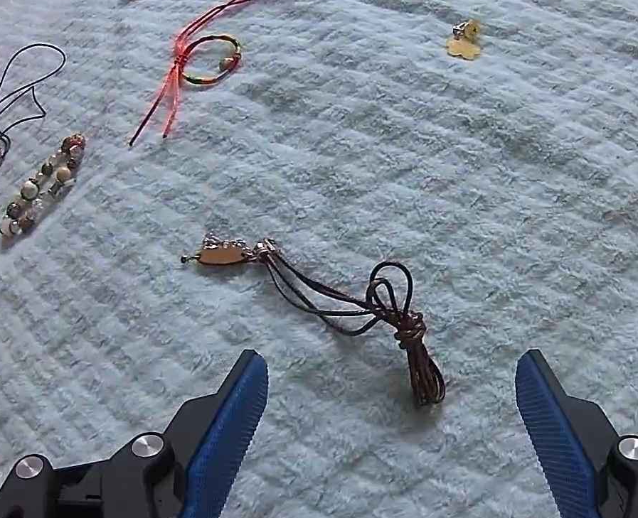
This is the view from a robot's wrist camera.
Input: Range to the small yellow charm at 464,41?
Output: 22 centimeters.
Input: Can you tell how far the point at 94,79 is from the camera?
Output: 29 centimeters.
Input: At what distance from the camera does the point at 163,195 appear?
Output: 21 centimeters.
Input: Which of the two, the point at 269,312 or the point at 422,122, is further from the camera?
Output: The point at 422,122.
